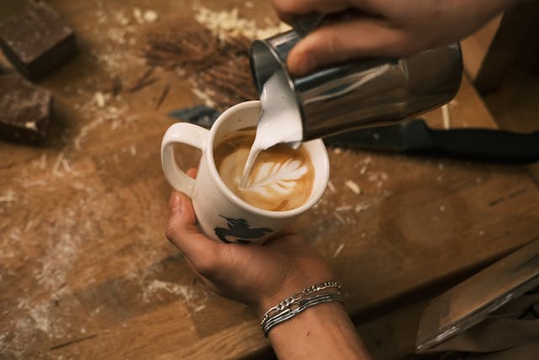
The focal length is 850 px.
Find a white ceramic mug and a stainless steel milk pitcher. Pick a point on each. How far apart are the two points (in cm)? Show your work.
White ceramic mug: pixel (215, 191), depth ≈ 50.4 cm
Stainless steel milk pitcher: pixel (361, 86), depth ≈ 43.9 cm
Gap across the image ≈ 9.7 cm
Depth gap = 50.4 − 43.9 = 6.5 cm
Total distance = √(gap across the image² + depth gap²) = √(9.7² + 6.5²) = 11.7 cm
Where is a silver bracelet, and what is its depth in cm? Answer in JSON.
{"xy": [300, 303], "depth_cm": 55.3}
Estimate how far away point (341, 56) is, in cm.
41.9
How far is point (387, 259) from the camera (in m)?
0.63
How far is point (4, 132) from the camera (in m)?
0.63
